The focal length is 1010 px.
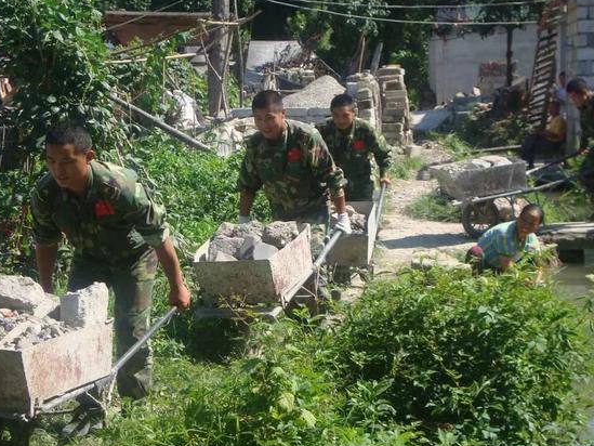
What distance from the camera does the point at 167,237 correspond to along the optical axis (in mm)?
4906

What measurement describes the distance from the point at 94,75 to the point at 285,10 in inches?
942

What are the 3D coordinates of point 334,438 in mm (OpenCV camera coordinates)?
(160, 912, 4288)

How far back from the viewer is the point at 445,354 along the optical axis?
532 cm

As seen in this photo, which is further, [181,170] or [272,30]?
[272,30]

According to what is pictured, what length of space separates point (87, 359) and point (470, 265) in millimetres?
3525

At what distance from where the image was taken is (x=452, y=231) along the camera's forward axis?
39.2ft

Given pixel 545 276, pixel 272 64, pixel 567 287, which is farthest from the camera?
pixel 272 64

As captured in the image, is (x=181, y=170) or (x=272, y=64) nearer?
(x=181, y=170)

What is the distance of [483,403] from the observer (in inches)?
203

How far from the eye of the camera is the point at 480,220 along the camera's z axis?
11.5 m

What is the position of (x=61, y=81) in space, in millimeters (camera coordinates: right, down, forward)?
(-1723, -1031, 7362)

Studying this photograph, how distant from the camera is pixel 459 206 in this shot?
41.3 feet

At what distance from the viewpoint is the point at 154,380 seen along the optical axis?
5.64 metres

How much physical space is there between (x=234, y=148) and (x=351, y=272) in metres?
5.60

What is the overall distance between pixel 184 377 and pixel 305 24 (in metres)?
22.4

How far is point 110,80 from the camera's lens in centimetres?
774

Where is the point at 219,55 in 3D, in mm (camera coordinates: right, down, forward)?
(-1361, -2921, 17645)

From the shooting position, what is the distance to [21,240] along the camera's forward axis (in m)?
7.75

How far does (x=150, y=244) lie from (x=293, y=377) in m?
0.99

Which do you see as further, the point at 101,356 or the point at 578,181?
the point at 578,181

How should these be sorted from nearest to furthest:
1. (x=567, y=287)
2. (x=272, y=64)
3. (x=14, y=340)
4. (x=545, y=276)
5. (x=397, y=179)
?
(x=14, y=340), (x=545, y=276), (x=567, y=287), (x=397, y=179), (x=272, y=64)

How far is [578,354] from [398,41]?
23868 mm
